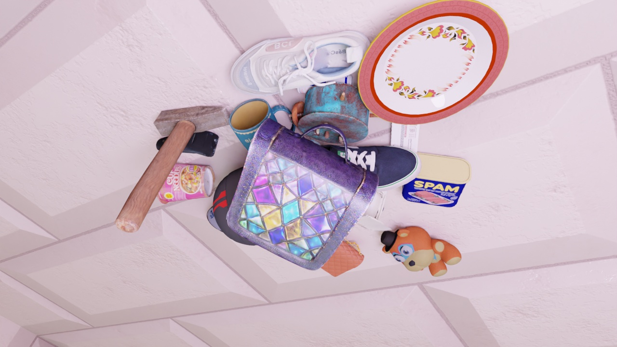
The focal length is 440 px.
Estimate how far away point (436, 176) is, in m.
0.821
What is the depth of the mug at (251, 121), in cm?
84.4
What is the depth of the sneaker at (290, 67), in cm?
70.1
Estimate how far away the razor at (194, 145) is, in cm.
94.2
